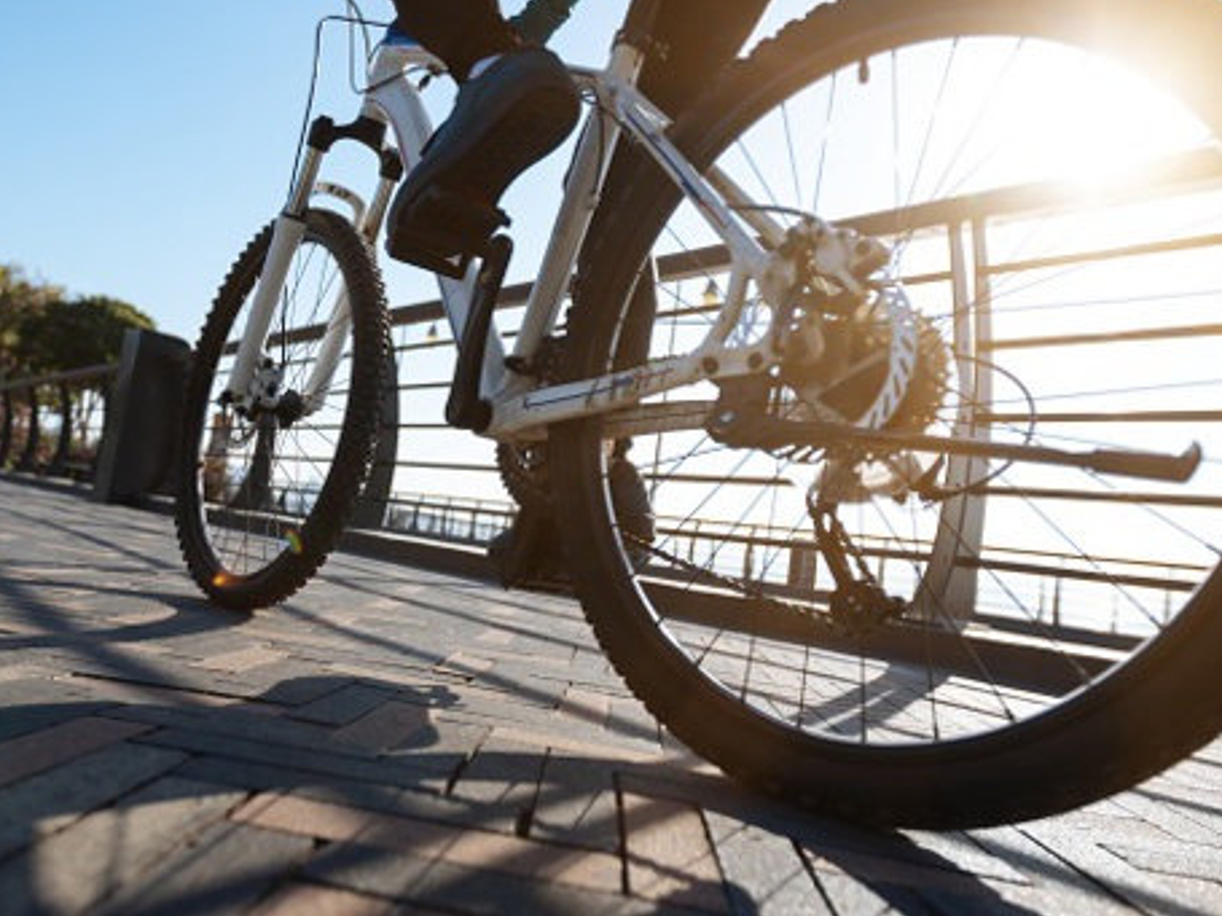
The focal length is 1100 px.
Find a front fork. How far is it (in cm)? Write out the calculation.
Location: (283, 267)
Edges: (259, 412), (358, 119)
Size in the image = sqrt((358 - 259)^2 + (412 - 119)^2) = 309 px
Real size: about 45.7 cm
Depth = focal length * real size / size in the image = 1100 * 45.7 / 309 = 162.7 cm
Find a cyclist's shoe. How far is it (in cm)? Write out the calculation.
Location: (479, 159)
Edges: (406, 261), (554, 57)
Size in the image = sqrt((554 - 406)^2 + (261 - 57)^2) = 252 px
Real size: about 25.4 cm
Depth = focal length * real size / size in the image = 1100 * 25.4 / 252 = 110.9 cm
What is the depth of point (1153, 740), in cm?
70.0
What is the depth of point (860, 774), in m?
0.809
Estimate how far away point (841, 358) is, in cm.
93.1
